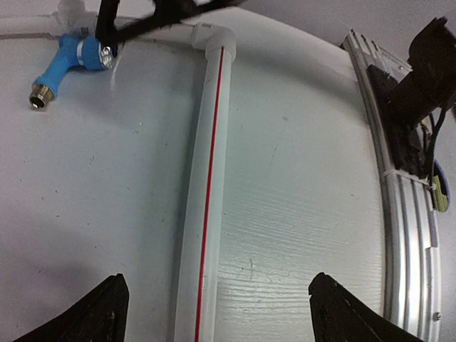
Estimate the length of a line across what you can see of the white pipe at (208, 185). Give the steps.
Real span ≈ 2.5 cm
Opposite edges: (190, 184), (223, 187)
Span in pixels = √((223 − 190)² + (187 − 184)²) = 33 px
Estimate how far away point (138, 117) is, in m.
0.21
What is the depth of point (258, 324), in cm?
15.3
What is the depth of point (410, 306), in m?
0.17
